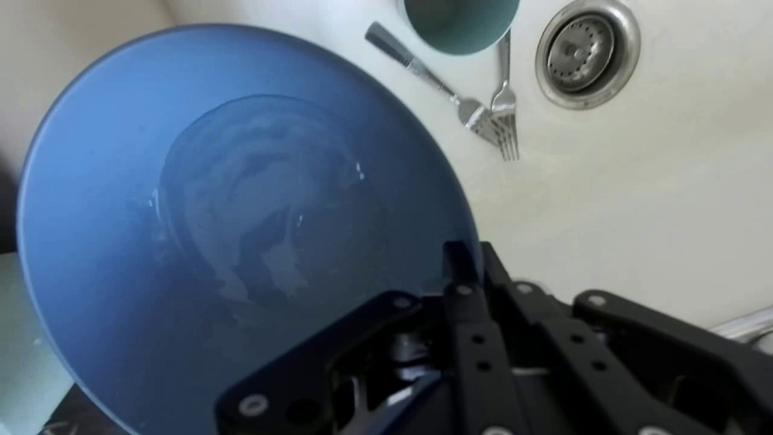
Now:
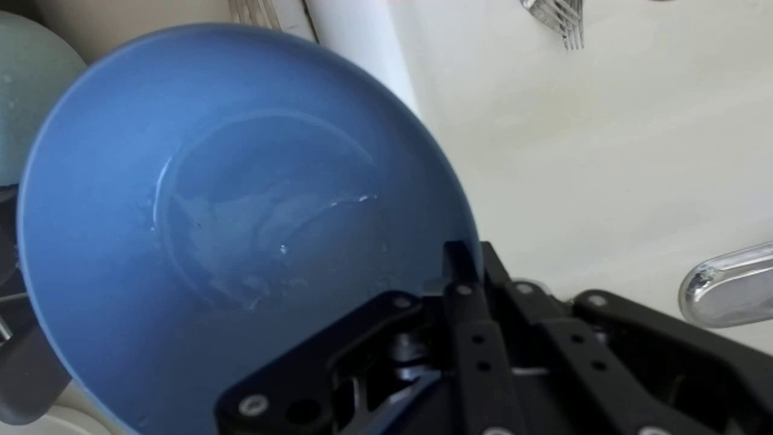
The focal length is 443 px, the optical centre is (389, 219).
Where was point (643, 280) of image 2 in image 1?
hidden
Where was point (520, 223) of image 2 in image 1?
hidden
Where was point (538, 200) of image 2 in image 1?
hidden
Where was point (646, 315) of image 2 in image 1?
on the gripper
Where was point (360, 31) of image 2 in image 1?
hidden
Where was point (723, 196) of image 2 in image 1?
hidden
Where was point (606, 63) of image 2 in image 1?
[538, 164]
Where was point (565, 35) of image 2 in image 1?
[500, 145]
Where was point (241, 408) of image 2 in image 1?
on the gripper
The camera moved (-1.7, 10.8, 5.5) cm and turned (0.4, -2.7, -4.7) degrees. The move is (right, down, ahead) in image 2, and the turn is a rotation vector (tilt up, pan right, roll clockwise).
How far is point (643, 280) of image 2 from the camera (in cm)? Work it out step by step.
Match in image 1: hidden, so can't triangulate
Depth: about 31.3 cm
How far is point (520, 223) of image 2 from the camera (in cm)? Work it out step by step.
Match in image 1: hidden, so can't triangulate
Depth: about 32.5 cm
